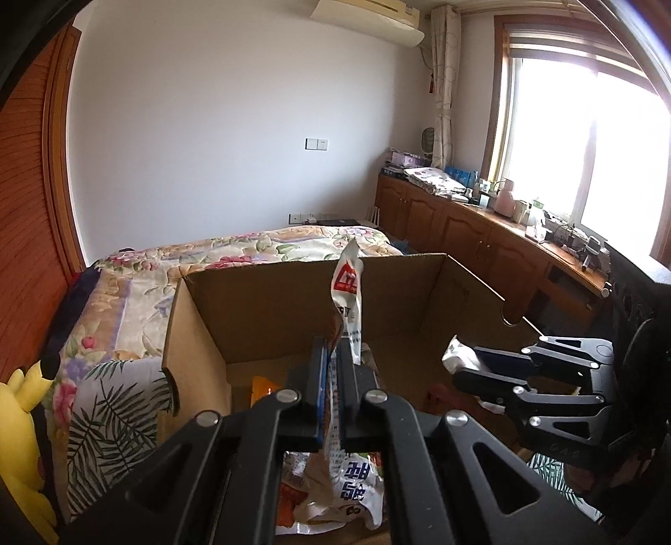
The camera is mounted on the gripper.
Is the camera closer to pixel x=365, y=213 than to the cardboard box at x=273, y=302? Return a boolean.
False
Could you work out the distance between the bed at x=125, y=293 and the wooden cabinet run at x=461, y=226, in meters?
1.687m
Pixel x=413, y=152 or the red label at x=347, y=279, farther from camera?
Pixel x=413, y=152
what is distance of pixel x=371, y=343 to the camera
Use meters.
0.328m
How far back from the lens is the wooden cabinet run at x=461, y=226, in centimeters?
139.9cm
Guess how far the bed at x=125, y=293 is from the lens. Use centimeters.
66.2cm
